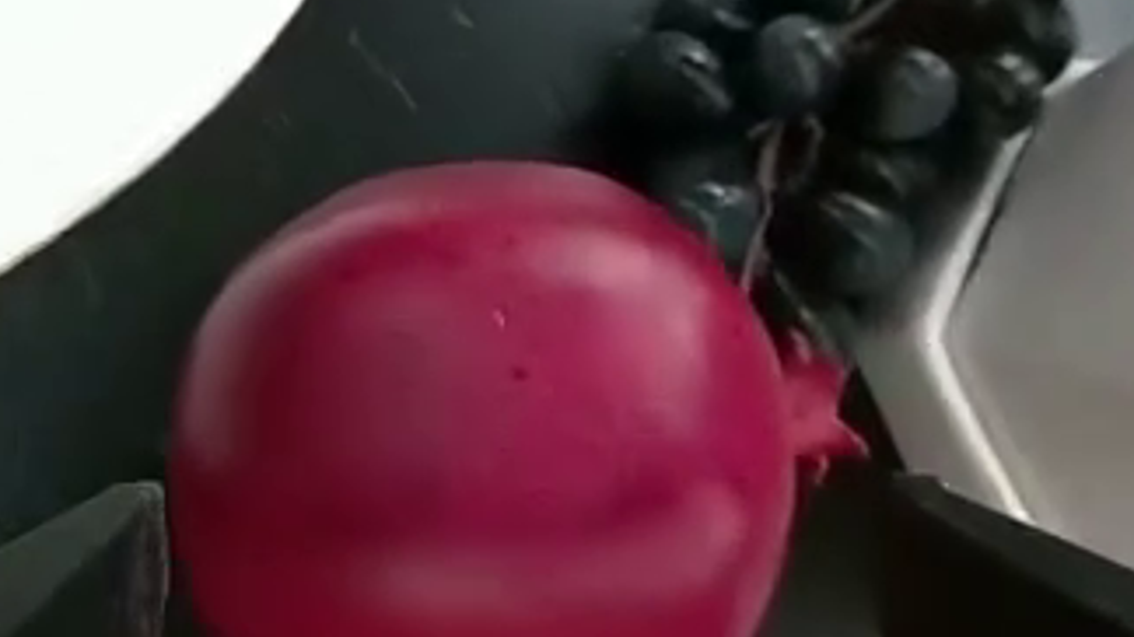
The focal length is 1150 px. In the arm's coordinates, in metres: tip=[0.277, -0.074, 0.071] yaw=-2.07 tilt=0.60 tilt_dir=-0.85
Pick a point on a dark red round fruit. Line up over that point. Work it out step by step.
Dark red round fruit: at (481, 460)
Going straight down, the gripper lands at: (548, 541)
Gap right in the image ≈ -0.006 m
Gap up in the image ≈ 0.007 m
Image right, in the arm's axes = (cos(yaw), sin(yaw)) = (cos(-2.07), sin(-2.07)) = (-0.479, -0.878)
Image up, in the arm's axes = (-sin(yaw), cos(yaw)) = (0.878, -0.479)
Move = gap right × image right + gap up × image up = -0.006 × (-0.479, -0.878) + 0.007 × (0.878, -0.479) = (0.009, 0.002) m
New position = tip + move = (0.277, -0.074) + (0.009, 0.002) = (0.286, -0.072) m
Length of the move = √(0.009² + 0.002²) = 0.009 m
Lined up before moving (within 0.02 m)? 0.009 < 0.02, so yes
